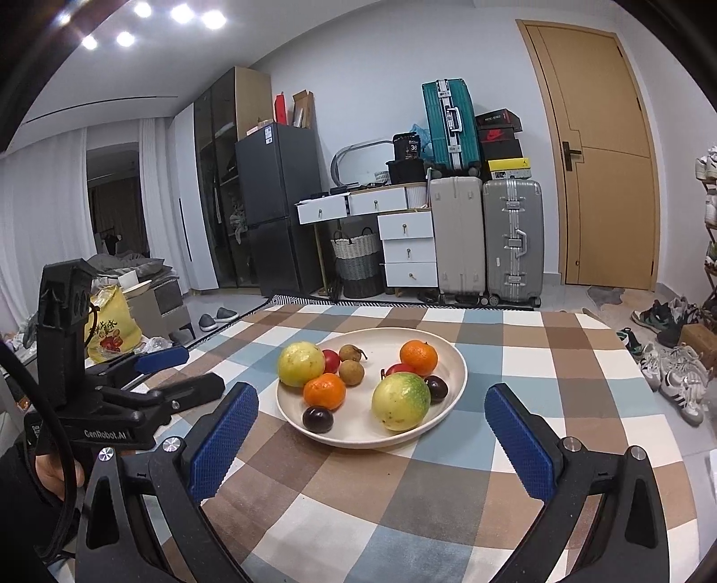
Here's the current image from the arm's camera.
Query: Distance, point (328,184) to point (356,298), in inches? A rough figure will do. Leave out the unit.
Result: 42
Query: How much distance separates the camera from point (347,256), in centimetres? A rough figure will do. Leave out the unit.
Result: 186
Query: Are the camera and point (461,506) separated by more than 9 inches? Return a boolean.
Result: False
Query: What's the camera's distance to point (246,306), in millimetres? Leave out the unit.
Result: 2224
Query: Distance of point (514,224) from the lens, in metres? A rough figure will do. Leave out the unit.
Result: 1.30
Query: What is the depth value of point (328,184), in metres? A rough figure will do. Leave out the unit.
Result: 2.21
